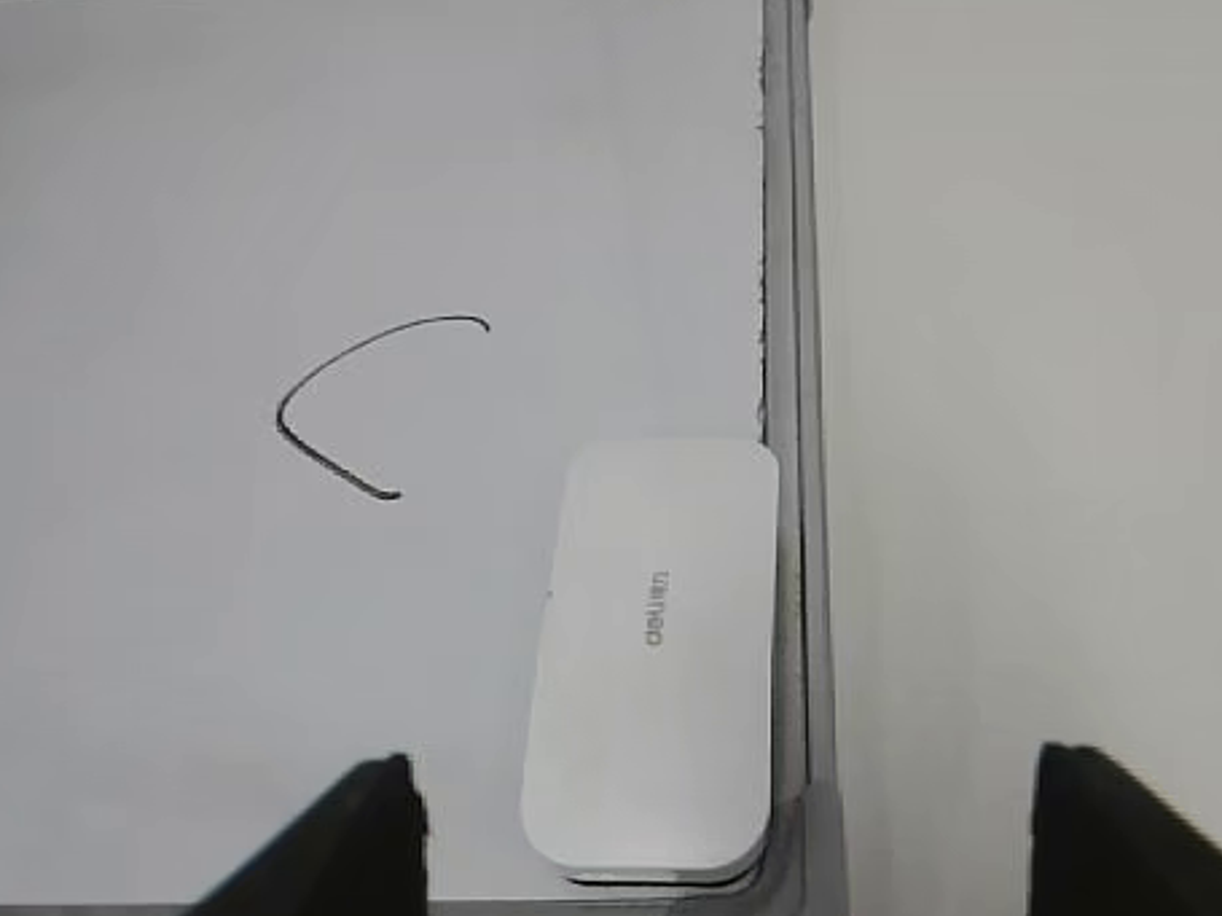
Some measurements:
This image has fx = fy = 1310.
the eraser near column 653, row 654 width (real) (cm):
6
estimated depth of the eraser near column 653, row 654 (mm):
349
